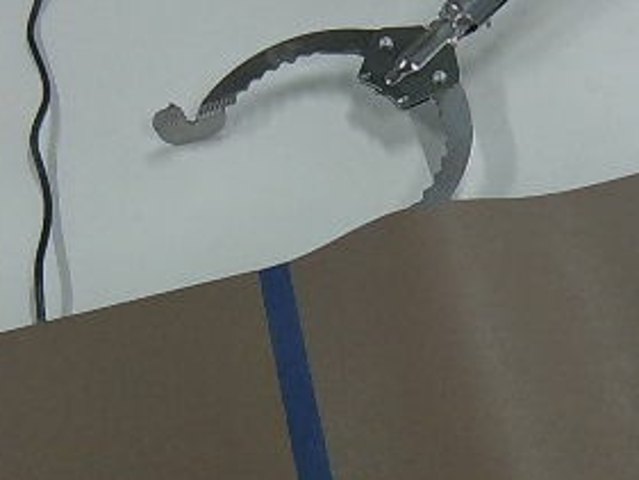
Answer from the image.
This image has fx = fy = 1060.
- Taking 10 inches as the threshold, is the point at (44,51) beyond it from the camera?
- Yes
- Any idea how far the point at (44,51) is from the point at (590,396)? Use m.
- 0.40 metres
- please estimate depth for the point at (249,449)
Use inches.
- 12 inches
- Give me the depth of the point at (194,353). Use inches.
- 13 inches
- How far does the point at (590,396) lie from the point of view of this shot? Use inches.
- 12 inches
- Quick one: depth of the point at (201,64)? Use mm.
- 568 millimetres
